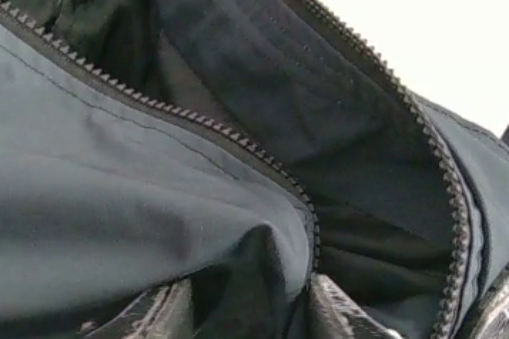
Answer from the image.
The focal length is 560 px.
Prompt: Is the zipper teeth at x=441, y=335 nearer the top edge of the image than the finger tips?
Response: no

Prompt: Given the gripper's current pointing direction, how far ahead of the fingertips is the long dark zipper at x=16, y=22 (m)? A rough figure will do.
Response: 0.09 m

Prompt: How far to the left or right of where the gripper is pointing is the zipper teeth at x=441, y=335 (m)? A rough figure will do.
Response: 0.05 m right

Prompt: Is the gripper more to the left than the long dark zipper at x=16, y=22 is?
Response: no

